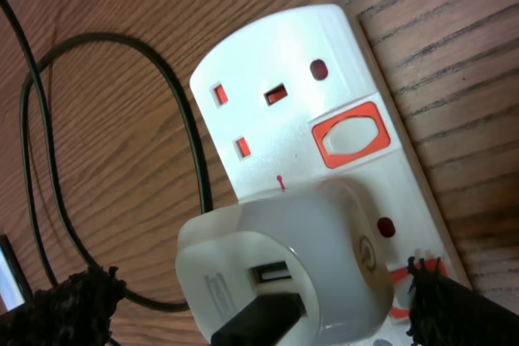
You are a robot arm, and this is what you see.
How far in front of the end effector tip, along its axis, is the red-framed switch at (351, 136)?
2.4cm from the fingertips.
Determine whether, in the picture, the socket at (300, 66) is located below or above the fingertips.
In the picture, the socket at (300, 66) is above the fingertips.
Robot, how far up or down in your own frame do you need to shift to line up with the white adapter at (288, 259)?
About 1.8cm up.
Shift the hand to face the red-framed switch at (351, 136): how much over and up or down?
2.7cm right and 4.0cm up, roughly.
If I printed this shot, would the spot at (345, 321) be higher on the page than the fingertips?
No.
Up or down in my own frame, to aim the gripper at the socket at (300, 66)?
You'd move up.
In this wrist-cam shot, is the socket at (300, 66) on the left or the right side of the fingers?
Hmm, right.
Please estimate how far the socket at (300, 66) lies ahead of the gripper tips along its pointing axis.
That'd be 3.5cm.
